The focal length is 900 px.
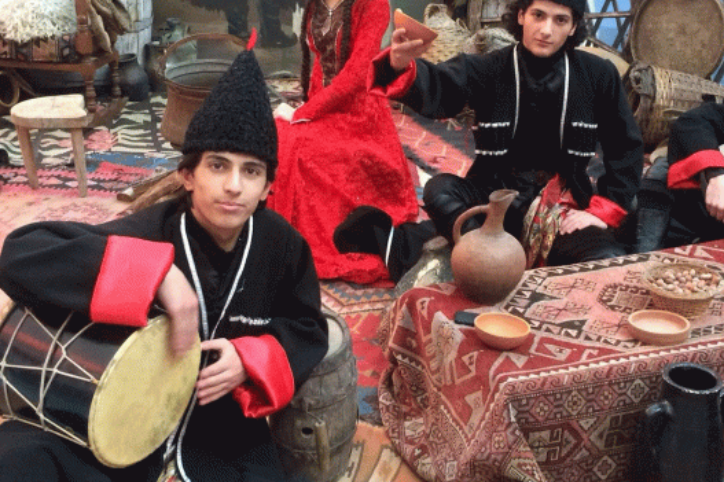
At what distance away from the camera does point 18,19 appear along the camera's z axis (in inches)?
229

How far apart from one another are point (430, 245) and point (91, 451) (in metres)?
1.89

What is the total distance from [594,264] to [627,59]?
366cm

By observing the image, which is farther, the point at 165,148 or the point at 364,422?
the point at 165,148

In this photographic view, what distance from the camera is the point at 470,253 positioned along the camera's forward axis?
2.76 metres

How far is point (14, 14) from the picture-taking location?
581cm

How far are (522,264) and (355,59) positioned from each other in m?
1.63

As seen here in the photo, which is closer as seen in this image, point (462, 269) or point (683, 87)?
point (462, 269)

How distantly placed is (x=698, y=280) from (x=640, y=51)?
374 centimetres

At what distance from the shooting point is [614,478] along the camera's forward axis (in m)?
2.68

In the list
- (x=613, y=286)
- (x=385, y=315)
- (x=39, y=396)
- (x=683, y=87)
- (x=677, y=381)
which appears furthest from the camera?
(x=683, y=87)

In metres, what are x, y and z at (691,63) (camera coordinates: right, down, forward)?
(2.22, -1.19, 5.96)

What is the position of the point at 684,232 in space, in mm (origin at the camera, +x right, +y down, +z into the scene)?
(1395, -36, 3837)

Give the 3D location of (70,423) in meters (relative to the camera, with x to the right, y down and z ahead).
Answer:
(-0.63, 0.40, 1.99)

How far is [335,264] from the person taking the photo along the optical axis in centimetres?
412

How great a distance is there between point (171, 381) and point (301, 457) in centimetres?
65

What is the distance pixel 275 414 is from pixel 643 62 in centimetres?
433

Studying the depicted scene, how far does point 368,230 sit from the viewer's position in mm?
3928

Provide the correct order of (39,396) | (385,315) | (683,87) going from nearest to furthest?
1. (39,396)
2. (385,315)
3. (683,87)

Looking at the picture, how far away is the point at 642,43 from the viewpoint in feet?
20.3

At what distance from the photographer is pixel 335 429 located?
2635 millimetres

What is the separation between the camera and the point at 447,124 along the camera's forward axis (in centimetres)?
643

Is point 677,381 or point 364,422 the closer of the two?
point 677,381
